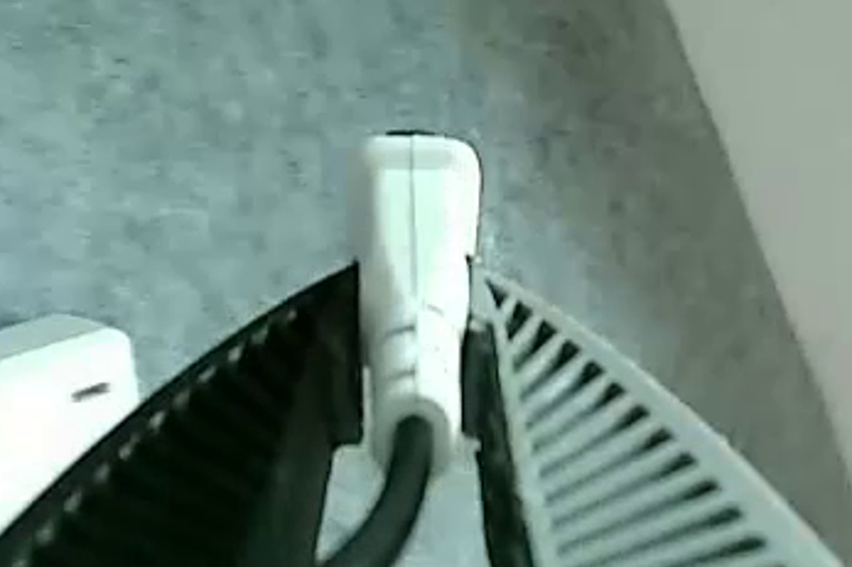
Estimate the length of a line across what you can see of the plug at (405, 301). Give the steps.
True span ≈ 1.2 cm
Opposite edges: (359, 301), (467, 301)
Span in pixels = 467 − 359 = 108 px
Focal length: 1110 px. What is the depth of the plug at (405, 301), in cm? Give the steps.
Distance = focal length × true span ÷ span in pixels = 1110 × 1.2 ÷ 108 = 12.3 cm
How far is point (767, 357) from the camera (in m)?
0.476
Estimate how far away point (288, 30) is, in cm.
24.7
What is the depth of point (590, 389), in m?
0.105
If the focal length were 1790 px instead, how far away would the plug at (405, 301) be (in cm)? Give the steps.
Distance = focal length × true span ÷ span in pixels = 1790 × 1.2 ÷ 108 = 19.9 cm
